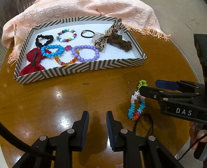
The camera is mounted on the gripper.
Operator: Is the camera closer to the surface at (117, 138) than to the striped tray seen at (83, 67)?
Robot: Yes.
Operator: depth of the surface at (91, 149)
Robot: 5.4in.
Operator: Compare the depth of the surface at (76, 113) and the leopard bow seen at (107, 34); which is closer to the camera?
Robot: The surface at (76, 113).
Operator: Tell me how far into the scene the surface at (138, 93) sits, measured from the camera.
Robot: 7.6in.
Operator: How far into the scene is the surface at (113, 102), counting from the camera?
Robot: 7.2in.
